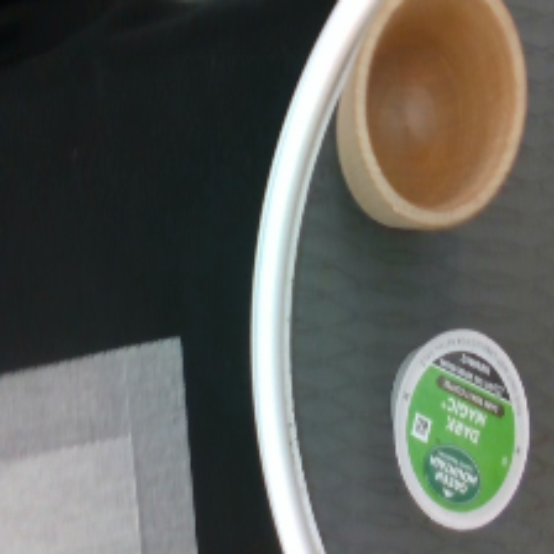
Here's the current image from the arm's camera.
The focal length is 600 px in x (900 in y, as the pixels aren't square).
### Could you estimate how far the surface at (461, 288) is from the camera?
0.282 metres

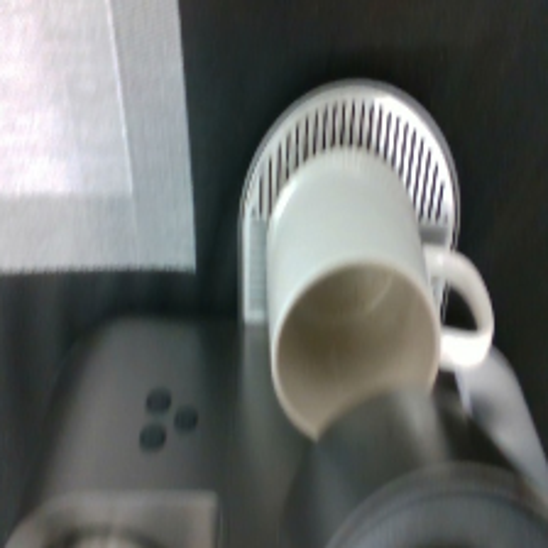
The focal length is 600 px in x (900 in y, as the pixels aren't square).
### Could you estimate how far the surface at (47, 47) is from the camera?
0.382 metres

